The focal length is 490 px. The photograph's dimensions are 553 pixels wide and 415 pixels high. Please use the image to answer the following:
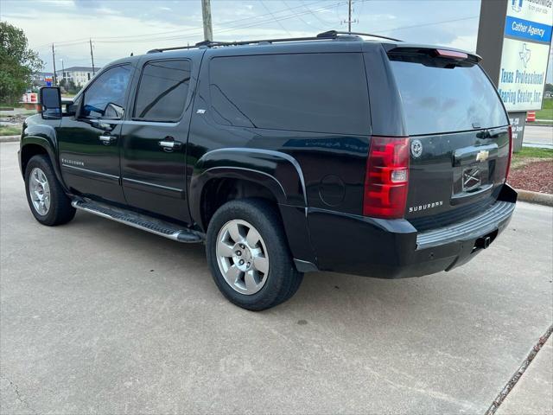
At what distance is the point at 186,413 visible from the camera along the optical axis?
258cm

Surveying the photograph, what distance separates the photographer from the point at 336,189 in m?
3.04

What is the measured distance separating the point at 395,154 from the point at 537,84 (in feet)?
36.5

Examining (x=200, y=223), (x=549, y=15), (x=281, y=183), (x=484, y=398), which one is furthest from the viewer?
(x=549, y=15)

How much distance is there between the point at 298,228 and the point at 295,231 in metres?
0.04

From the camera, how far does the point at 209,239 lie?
389 cm

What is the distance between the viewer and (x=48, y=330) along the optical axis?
3398mm

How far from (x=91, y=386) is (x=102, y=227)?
337cm

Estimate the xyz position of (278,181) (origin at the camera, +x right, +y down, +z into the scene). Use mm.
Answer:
(14, -176, 3301)

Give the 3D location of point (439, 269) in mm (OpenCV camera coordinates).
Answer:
(1057, 401, 3207)

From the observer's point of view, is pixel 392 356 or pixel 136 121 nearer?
pixel 392 356

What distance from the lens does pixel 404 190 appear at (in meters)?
2.88

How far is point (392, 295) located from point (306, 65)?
6.51 feet

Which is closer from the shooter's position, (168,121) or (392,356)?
(392,356)

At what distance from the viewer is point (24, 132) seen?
5.92 metres

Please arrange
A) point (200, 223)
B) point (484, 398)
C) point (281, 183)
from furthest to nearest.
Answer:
point (200, 223) > point (281, 183) > point (484, 398)

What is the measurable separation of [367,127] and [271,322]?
1.57m

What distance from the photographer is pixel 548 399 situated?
273cm

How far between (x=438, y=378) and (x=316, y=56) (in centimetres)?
213

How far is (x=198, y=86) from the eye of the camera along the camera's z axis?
158 inches

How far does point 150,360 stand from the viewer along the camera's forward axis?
305cm

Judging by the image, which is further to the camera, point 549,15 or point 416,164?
point 549,15

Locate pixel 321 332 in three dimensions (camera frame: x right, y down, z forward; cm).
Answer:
(32, 87, 344)
